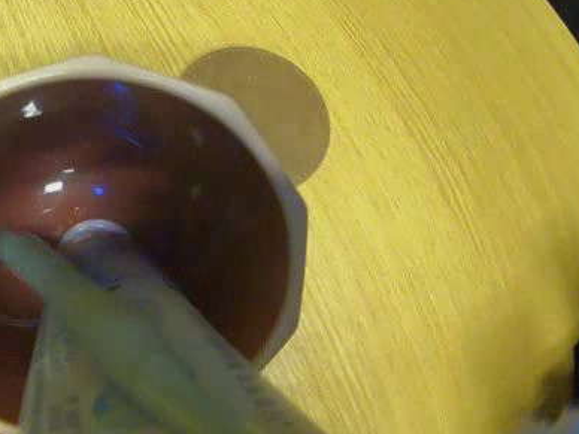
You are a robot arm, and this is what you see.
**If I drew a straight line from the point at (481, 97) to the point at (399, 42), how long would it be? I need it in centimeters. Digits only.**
9.3

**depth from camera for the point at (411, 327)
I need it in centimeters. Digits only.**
28.8

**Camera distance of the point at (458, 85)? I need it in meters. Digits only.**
0.378

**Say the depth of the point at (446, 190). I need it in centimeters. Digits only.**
32.9

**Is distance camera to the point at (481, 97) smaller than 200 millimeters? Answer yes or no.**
no

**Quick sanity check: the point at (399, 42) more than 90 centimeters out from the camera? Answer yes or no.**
no

